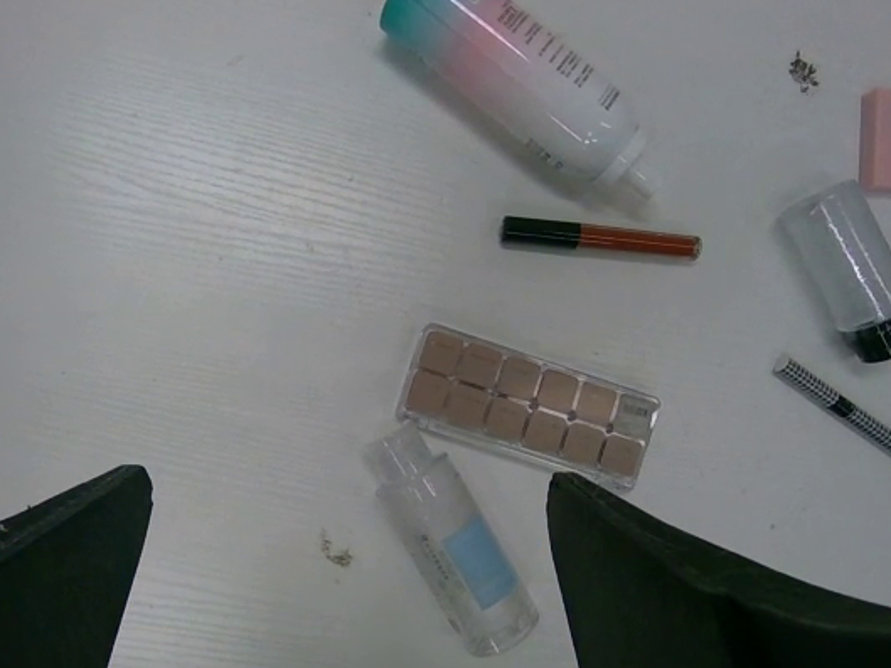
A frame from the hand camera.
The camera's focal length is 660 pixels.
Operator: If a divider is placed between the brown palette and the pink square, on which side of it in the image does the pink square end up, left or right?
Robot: right
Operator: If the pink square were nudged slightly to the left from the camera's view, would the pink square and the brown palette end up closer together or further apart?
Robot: closer together
